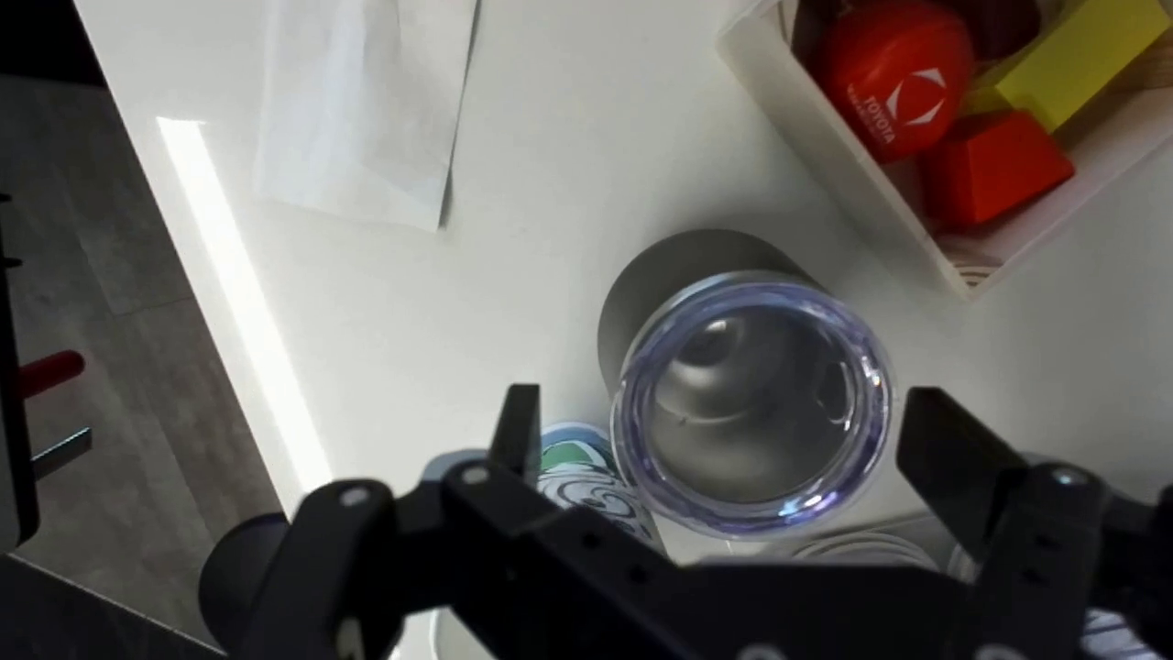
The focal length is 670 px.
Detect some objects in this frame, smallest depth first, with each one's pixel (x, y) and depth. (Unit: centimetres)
1. red Toyota ball: [899, 72]; 23.3 cm
2. yellow block: [1091, 41]; 25.2 cm
3. red block: [985, 167]; 25.4 cm
4. white box: [1110, 137]; 25.8 cm
5. gray cup with clear lid: [749, 401]; 26.1 cm
6. white paper napkin: [359, 115]; 28.6 cm
7. white patterned can: [578, 465]; 29.2 cm

